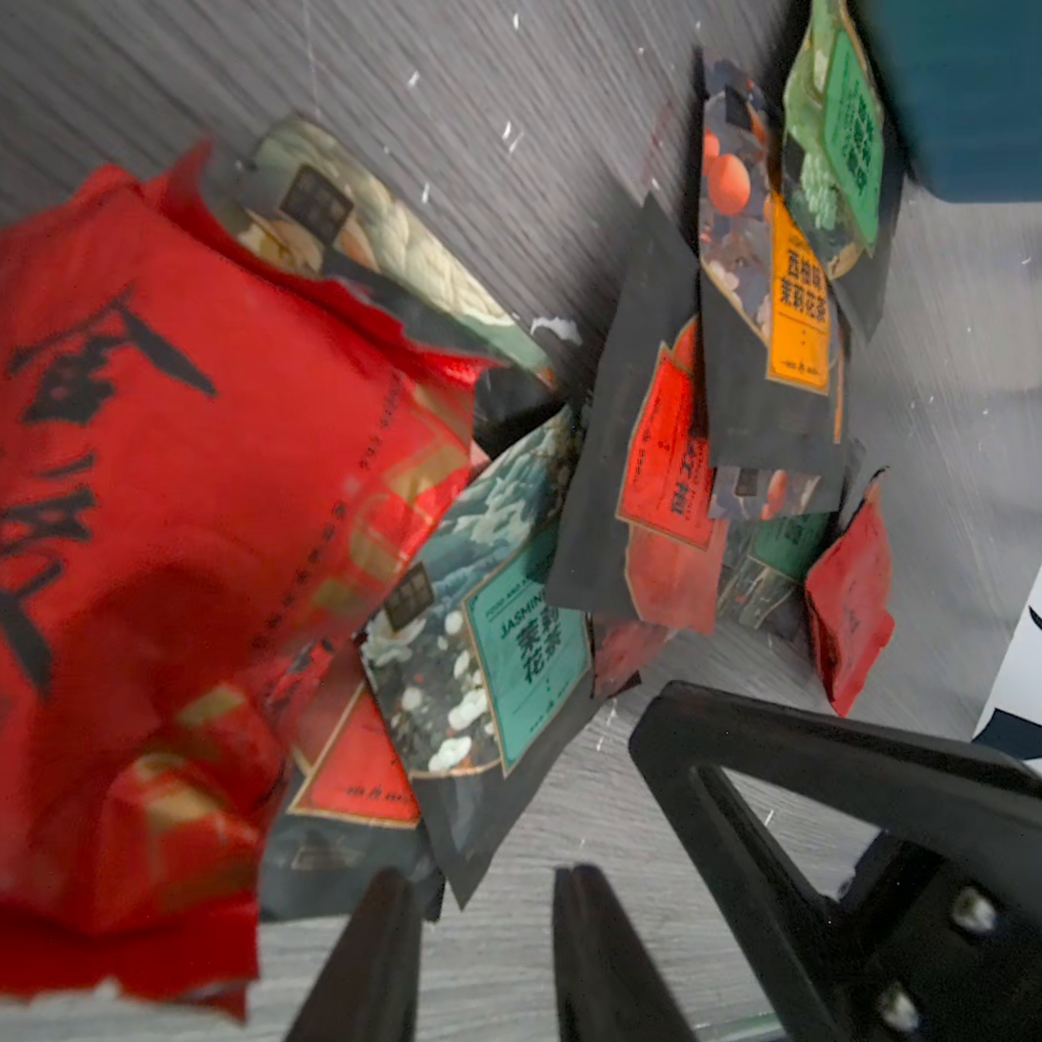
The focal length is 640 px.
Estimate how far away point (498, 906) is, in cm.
18.0
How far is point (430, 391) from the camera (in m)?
0.080
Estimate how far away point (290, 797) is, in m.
0.108
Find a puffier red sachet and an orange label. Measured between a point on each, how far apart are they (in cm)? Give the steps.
Puffier red sachet: pixel (189, 460), depth ≈ 6.3 cm
Orange label: pixel (665, 496), depth ≈ 15.1 cm
Difference in the image plane ≈ 7.4 cm
Depth difference = 15.1 − 6.3 = 8.8 cm
Straight-line distance = √(difference in the image plane² + depth difference²) = √(7.4² + 8.8²) = 11.5 cm
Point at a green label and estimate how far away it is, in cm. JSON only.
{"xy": [531, 639], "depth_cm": 13.7}
